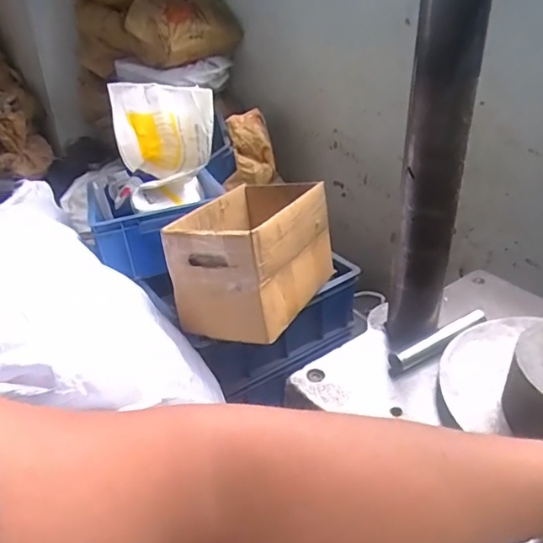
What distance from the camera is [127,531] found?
0.193 meters

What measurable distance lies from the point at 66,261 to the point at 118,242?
0.474 ft

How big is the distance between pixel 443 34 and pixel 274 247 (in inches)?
17.00

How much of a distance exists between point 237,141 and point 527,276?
78.3 cm

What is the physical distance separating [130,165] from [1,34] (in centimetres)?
103.6

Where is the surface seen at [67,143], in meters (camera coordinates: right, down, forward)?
(-0.744, -0.468, 1.879)

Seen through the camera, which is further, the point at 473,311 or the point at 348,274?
the point at 348,274

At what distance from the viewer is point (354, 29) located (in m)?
1.320

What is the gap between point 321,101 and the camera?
4.833ft

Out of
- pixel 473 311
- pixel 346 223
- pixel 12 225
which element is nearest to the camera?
pixel 473 311

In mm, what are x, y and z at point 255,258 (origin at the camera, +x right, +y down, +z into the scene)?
(-25, -21, 819)

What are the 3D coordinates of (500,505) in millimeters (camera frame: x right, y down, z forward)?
(117, 119, 276)

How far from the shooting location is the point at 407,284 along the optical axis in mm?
652

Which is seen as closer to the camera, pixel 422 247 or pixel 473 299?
pixel 422 247

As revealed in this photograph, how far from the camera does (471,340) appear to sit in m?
0.649

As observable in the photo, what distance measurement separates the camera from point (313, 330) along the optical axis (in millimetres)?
1078

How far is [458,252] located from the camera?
1314 mm

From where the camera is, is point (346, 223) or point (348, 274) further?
point (346, 223)

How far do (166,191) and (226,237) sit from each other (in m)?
0.362

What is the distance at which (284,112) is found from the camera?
62.18 inches

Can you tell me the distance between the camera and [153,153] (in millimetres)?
1187

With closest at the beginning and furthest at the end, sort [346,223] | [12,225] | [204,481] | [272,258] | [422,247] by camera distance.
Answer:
[204,481]
[422,247]
[272,258]
[12,225]
[346,223]

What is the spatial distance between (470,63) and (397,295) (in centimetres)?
28.3
